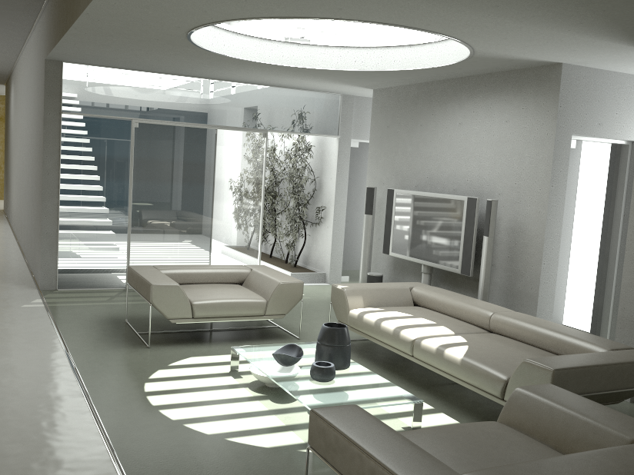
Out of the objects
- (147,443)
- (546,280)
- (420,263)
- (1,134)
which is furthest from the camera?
(1,134)

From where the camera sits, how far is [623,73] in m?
6.36

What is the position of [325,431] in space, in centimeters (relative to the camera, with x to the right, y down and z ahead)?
(3, 84, 295)

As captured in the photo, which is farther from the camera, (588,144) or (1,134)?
(1,134)

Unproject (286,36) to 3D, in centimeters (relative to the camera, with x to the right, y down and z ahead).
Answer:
(-31, -206, 700)

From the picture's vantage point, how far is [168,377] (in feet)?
17.0

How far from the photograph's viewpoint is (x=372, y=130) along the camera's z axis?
8818 millimetres

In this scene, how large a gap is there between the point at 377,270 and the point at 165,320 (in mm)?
2911

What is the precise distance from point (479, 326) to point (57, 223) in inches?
201

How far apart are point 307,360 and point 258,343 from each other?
125cm

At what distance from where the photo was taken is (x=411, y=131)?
8.03 meters

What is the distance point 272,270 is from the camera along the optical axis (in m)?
6.99

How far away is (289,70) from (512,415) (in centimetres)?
498

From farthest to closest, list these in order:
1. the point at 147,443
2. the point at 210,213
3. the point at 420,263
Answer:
the point at 210,213
the point at 420,263
the point at 147,443

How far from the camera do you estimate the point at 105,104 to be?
8.13 meters

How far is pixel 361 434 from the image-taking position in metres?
2.82

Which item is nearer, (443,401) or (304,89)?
(443,401)

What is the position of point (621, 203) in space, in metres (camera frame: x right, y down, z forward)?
(2.95, -0.33, 6.73)

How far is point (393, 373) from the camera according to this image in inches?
224

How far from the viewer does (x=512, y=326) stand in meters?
5.37

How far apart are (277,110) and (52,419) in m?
5.80

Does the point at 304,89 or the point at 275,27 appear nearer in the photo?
the point at 275,27

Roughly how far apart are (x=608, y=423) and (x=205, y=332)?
4197 millimetres
